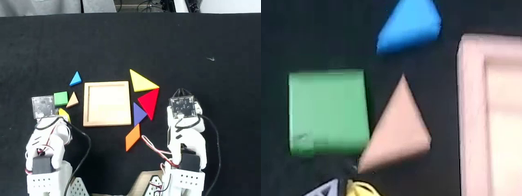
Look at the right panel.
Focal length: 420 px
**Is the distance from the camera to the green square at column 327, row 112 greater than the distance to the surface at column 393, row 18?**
No

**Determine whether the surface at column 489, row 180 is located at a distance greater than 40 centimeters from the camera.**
No

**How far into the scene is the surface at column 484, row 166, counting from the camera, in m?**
0.182 meters

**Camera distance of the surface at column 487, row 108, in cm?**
19.8 centimeters

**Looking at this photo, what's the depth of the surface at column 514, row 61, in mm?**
208 millimeters

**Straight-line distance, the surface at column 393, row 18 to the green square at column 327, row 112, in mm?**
61 millimeters

